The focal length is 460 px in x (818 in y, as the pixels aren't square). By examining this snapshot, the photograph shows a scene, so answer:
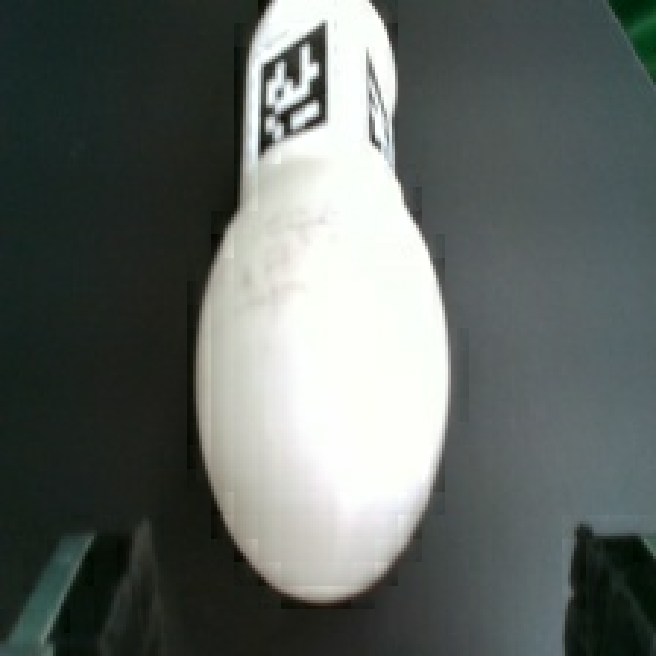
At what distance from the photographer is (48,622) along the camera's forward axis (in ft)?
0.211

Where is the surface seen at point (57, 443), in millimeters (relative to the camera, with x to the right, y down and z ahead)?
(-84, 21, 141)

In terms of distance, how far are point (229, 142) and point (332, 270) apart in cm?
8.8

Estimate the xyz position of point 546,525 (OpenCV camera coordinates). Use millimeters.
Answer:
(62, 33, 136)

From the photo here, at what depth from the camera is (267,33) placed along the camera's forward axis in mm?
130

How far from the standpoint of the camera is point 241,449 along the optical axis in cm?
9.4

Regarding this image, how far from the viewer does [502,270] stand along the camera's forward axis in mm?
152

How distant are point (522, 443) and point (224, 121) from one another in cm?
11.7

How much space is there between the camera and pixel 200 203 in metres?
0.158

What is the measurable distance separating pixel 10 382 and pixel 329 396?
0.115 meters

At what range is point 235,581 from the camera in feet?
0.435

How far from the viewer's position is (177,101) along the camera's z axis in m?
0.167

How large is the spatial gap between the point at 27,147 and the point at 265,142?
0.327ft

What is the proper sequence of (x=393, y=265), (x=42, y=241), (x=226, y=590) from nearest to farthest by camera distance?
(x=393, y=265) → (x=226, y=590) → (x=42, y=241)

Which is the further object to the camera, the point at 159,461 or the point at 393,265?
the point at 159,461

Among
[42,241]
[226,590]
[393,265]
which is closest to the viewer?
[393,265]

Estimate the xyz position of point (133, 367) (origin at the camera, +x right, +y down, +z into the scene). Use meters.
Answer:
(-0.063, 0.008, 0.146)

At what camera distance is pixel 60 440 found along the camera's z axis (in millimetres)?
141

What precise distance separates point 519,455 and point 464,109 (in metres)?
0.071

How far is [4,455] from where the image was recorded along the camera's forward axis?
14.0 cm

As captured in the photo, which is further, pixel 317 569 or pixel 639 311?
pixel 639 311

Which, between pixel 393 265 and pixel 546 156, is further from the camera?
pixel 546 156
